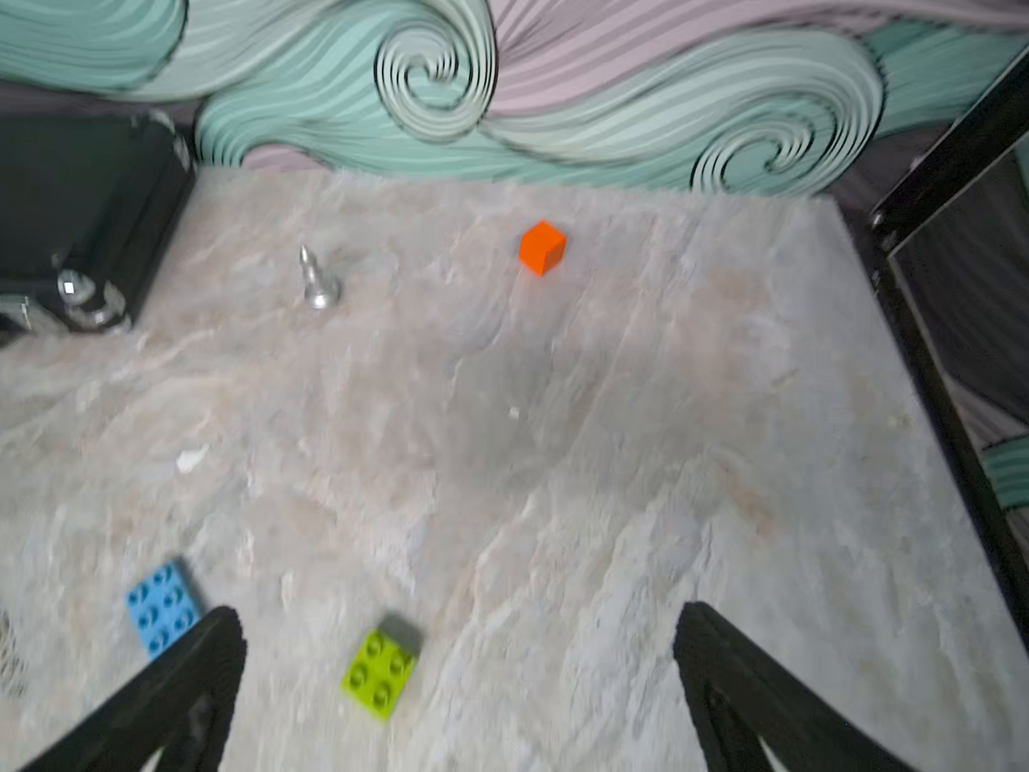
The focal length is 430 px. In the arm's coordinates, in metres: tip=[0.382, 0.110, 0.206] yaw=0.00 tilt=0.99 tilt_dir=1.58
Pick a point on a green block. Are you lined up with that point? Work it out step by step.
Green block: pixel (383, 666)
Where the gripper would land if lowered straight down: (454, 644)
Error right in the image: about -0.041 m
Error up in the image: about -0.011 m
Image right, in the arm's axes = (cos(yaw), sin(yaw)) = (cos(0.00), sin(0.00)) = (1.000, 0.000)
Image up, in the arm's axes = (-sin(yaw), cos(yaw)) = (0.000, 1.000)
Move = error right * image right + error up * image up = -0.041 * (1.000, 0.000) + (-0.011) * (0.000, 1.000) = (-0.041, -0.011) m
Target = tip + move = (0.382, 0.110) + (-0.041, -0.011) = (0.341, 0.099) m
Length of the move = sqrt((-0.041)^2 + (-0.011)^2) = 0.042 m
Lined up (within 0.02 m)? 0.042 >= 0.02, so no
